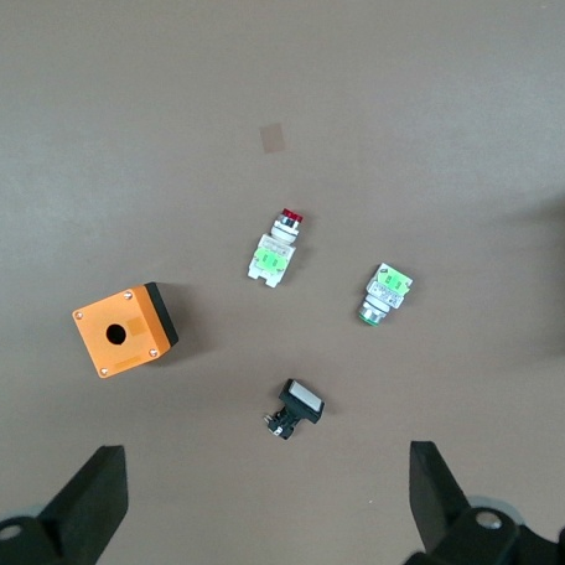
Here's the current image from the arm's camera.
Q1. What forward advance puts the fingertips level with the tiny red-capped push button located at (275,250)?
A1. Roughly 348 mm.

